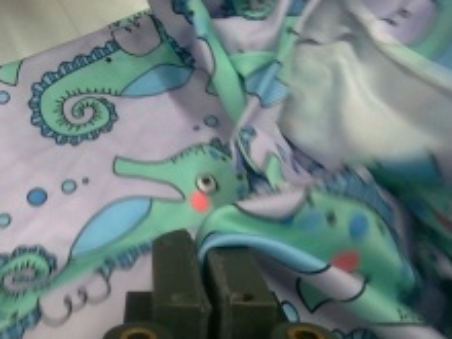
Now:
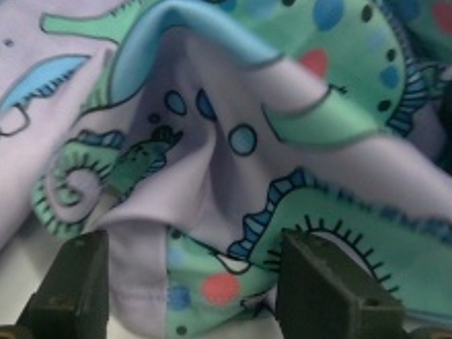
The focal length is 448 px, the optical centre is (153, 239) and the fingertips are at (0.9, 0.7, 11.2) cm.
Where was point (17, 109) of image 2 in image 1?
[101, 277]
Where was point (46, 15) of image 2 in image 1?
[117, 158]
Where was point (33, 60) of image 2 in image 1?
[107, 199]
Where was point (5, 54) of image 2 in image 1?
[82, 191]
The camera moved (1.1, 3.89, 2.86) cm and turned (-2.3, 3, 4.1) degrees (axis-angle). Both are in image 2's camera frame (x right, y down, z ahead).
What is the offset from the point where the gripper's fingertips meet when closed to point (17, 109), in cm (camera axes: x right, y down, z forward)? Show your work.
Match in image 1: (101, 277)
Lens distortion: small
Without the rotation = (101, 277) rotated by (2.3, -3, -4.1) degrees = (79, 264)
Disparity in y = 264 - 109 = 155 px
Pixels from centre = 264 - 239 = 25 px
Depth = (focal length × move down - pixels from centre × move ahead) / disparity = (448 × 3.89 - 25 × 2.86) / 155 = (1742.72 - 71.5) / 155 = 1671.22 / 155 = 10.8 cm
Right of the camera = (x - centre x) × depth / focal length = (17 - 153) × 10.8 / 448 = -3.3 cm
Down from the camera = (y - centre y) × depth / focal length = (109 - 239) × 10.8 / 448 = -3.1 cm
Offset = (right, down, depth) - fingertips = (-3.3, -3.1, 10.8) - (0.9, 0.7, 11.2) = (-4.2, -3.8, -0.4) cm
Is that point where the fingertips would close? no
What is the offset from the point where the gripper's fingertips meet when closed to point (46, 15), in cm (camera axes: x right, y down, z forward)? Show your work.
Match in image 1: (117, 158)
Lens distortion: small
Without the rotation = (117, 158) rotated by (2.3, -3, -4.1) degrees = (86, 142)
Disparity in y = 142 - 15 = 127 px
Pixels from centre = 142 - 239 = -97 px
Depth = (focal length × move down - pixels from centre × move ahead) / disparity = (448 × 3.89 - (-97) × 2.86) / 127 = (1742.72 - (-277.42)) / 127 = 2020.14 / 127 = 15.9 cm
Right of the camera = (x - centre x) × depth / focal length = (46 - 153) × 15.9 / 448 = -3.8 cm
Down from the camera = (y - centre y) × depth / focal length = (15 - 239) × 15.9 / 448 = -8.0 cm
Offset = (right, down, depth) - fingertips = (-3.8, -8.0, 15.9) - (0.9, 0.7, 11.2) = (-4.7, -8.7, 4.7) cm
Is that point where the fingertips would close? no
